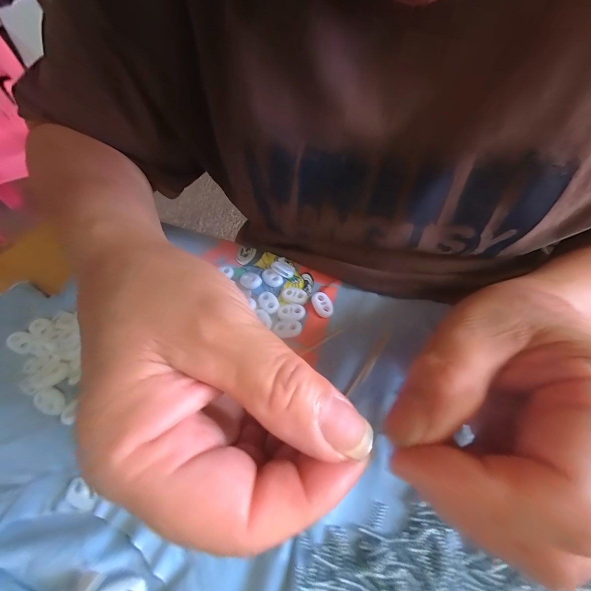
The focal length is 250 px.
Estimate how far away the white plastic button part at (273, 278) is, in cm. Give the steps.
Edge pixels: (262, 271), (281, 285)
Real size ~ 2.2 cm
Size in pixels = sqrt((281 - 262)**2 + (285 - 271)**2) = 24 px
Depth = focal length * real size / size in pixels = 250 * 2.2 / 24 = 22.9 cm
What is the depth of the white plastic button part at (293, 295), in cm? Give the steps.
Edge pixels: (281, 291), (307, 300)
Real size ~ 2.4 cm
Size in pixels = sqrt((307 - 281)**2 + (300 - 291)**2) = 28 px
Depth = focal length * real size / size in pixels = 250 * 2.4 / 28 = 21.4 cm
